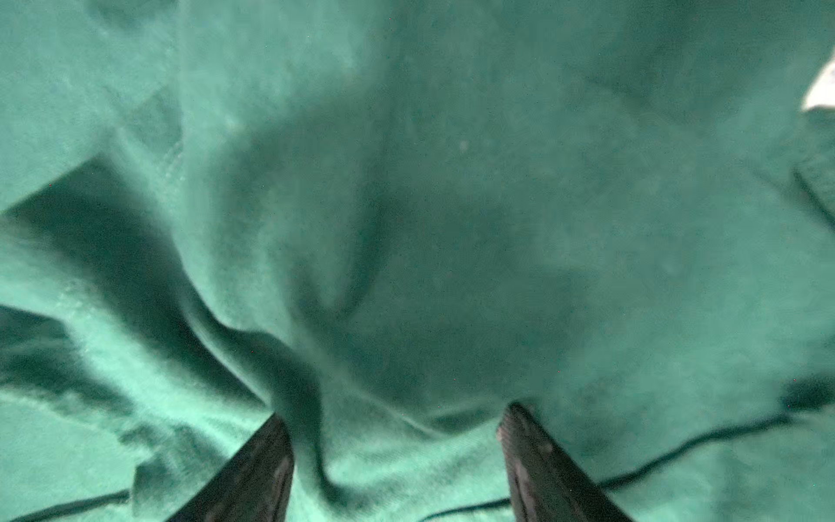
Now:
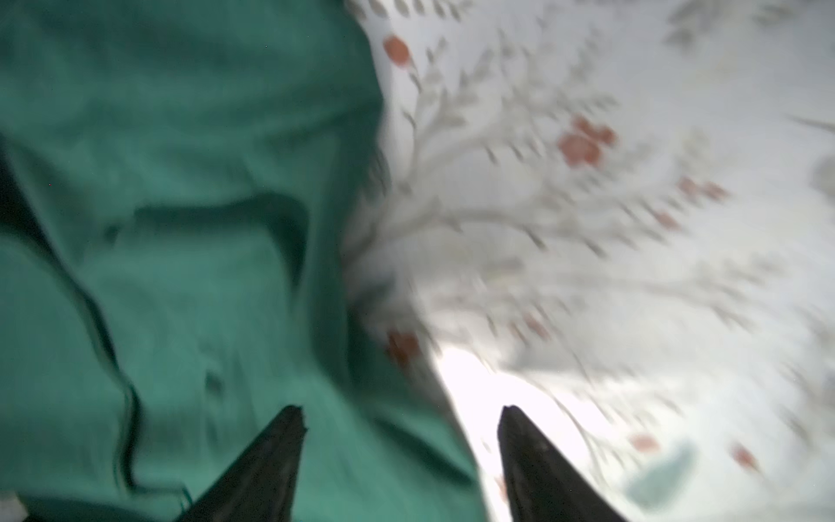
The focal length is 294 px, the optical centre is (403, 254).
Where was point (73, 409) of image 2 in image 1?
out of view
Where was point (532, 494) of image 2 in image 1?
on the gripper
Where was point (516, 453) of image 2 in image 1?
on the gripper
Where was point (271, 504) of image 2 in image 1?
on the gripper
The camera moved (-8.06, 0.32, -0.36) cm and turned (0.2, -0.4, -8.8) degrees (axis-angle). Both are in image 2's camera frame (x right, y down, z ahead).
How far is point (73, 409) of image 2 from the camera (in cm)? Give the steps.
Same point in image 1: out of view, so can't triangulate
Depth by eye ≈ 13.6 cm
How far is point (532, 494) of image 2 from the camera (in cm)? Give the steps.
Same point in image 1: it moves with the camera, so can't triangulate
Depth by eye ≈ 8.0 cm
